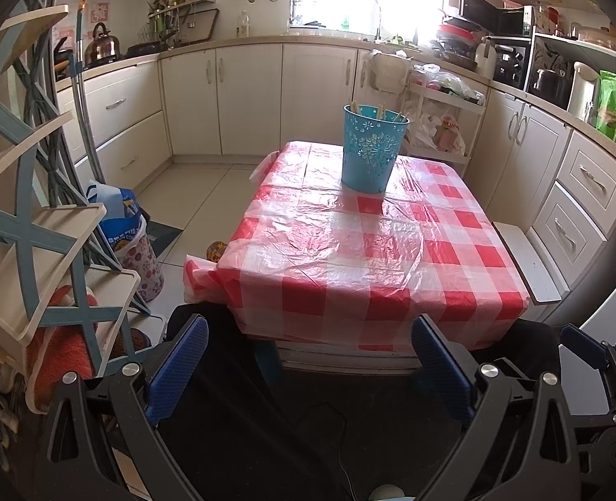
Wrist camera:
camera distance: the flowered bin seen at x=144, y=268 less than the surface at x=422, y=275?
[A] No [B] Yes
A
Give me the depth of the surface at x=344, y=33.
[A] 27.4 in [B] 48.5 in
B
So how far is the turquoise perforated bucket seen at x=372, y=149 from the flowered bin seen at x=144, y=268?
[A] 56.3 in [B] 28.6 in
B
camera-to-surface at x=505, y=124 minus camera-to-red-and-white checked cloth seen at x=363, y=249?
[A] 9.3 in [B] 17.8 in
B
